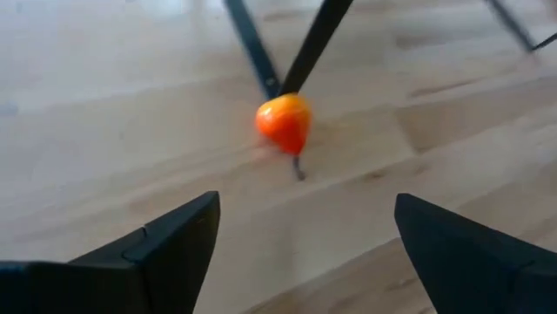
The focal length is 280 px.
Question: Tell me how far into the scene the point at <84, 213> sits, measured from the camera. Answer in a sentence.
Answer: The depth of the point at <84, 213> is 135 mm.

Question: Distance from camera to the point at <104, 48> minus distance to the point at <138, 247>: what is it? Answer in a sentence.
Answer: Measured from the camera, the point at <104, 48> sits behind the point at <138, 247> by 107 mm.

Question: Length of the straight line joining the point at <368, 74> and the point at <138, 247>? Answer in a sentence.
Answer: As the crow flies, the point at <368, 74> to the point at <138, 247> is 206 mm.

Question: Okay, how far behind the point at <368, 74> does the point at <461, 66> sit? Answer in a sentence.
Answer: Depth-wise, the point at <461, 66> exceeds the point at <368, 74> by 36 mm.

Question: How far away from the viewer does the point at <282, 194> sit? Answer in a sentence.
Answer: The point at <282, 194> lies at roughly 166 mm from the camera.

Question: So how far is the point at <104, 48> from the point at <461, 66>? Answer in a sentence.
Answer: The distance of the point at <104, 48> from the point at <461, 66> is about 288 mm.

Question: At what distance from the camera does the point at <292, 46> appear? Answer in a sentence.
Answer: The point at <292, 46> has a depth from the camera of 211 mm.

